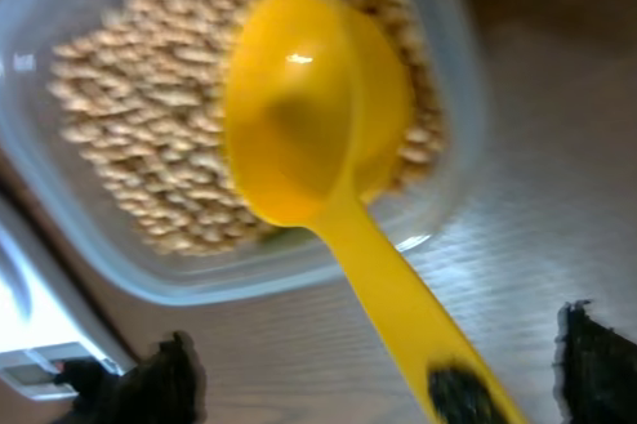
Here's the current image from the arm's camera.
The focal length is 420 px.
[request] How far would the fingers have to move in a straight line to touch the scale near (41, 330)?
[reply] Approximately 12.6 inches
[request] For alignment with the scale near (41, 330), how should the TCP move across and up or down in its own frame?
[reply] Left: 9.3 inches, then down: 5.3 inches
